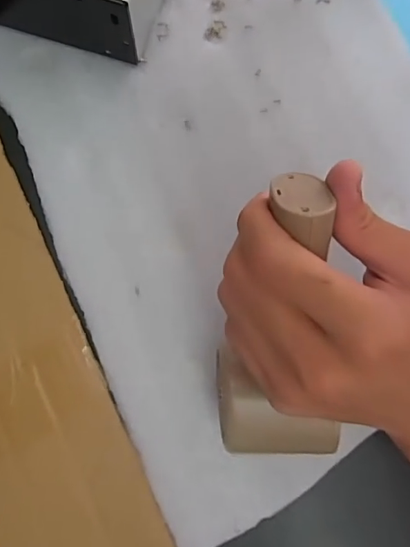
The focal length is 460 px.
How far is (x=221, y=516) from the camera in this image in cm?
30.0

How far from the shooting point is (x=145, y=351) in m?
0.300

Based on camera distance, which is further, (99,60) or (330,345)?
(99,60)

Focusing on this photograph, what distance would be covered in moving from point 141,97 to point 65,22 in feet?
0.255

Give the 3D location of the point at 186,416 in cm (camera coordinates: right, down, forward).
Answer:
(-1.2, 8.0, 30.1)

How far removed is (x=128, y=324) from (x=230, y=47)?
20.4cm

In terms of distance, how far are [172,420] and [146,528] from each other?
2.41 inches

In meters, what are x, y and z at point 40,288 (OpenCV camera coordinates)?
(-0.106, 0.006, 0.296)

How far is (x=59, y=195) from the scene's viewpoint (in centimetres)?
29.4

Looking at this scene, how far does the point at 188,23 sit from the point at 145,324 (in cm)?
21.2

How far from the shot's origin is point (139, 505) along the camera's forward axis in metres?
0.308

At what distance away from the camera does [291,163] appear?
0.998 feet

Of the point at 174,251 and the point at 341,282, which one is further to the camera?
the point at 174,251

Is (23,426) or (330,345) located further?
(23,426)

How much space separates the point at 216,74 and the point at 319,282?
0.635 ft

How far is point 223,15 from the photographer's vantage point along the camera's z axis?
306mm

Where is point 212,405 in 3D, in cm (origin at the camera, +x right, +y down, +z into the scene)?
(0.3, 7.4, 30.3)

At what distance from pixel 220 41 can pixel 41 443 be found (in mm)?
289

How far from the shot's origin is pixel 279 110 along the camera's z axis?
1.004 ft

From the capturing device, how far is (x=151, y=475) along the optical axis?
0.299 meters

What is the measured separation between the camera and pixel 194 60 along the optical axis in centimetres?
30.4
